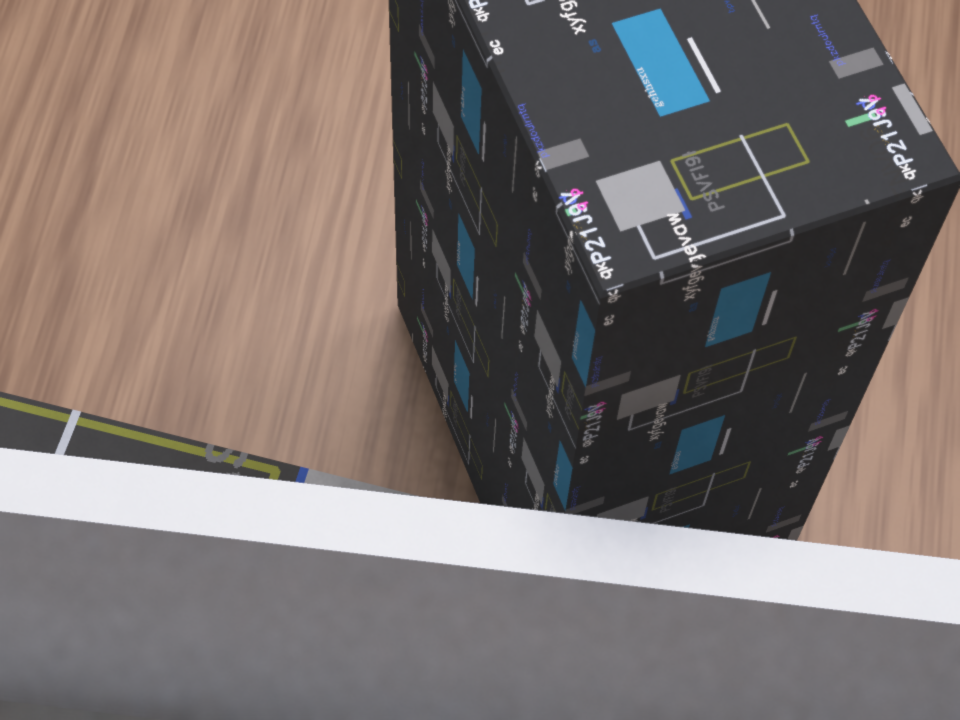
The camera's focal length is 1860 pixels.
- point x=742, y=410 camera range: 35.3 centimetres
- farther from lens, point x=377, y=573 or point x=894, y=345: point x=894, y=345
- point x=93, y=620 z-depth: 36.8 centimetres
- depth excess of point x=821, y=503 over point x=731, y=297: 15.1 centimetres
- point x=533, y=11 range from camera: 31.4 centimetres
- Euclidean point x=377, y=573–point x=742, y=410: 7.8 centimetres
